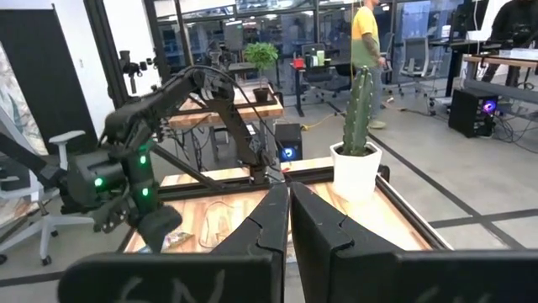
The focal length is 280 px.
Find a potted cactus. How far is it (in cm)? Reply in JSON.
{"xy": [359, 135], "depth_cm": 74.8}
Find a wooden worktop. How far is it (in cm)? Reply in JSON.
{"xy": [219, 220], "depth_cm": 76.8}
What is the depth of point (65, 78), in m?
2.96
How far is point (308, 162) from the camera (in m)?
1.05
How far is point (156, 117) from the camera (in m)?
0.51
